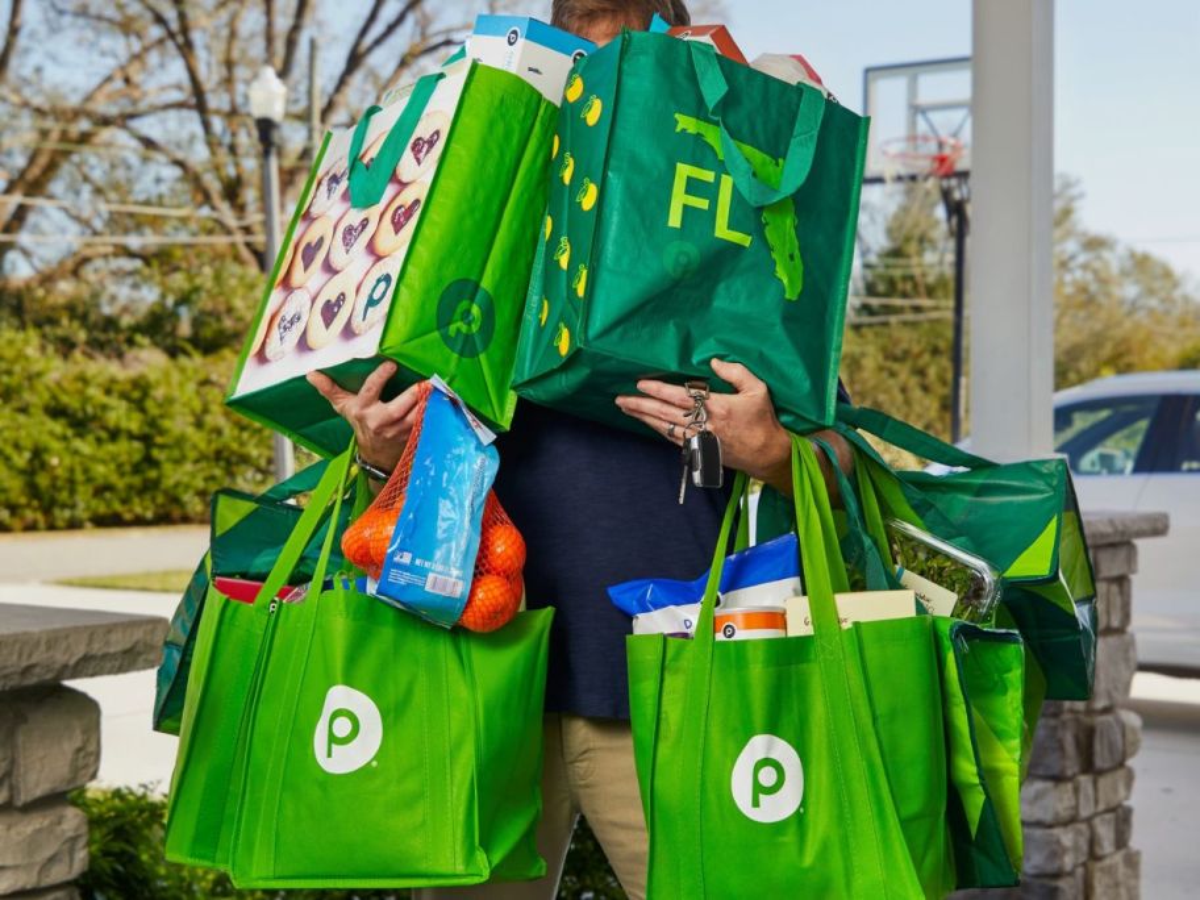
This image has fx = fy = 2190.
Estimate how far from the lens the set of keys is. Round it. 2.2 metres
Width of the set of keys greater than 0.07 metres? nope
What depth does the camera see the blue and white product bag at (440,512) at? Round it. 2.2 metres
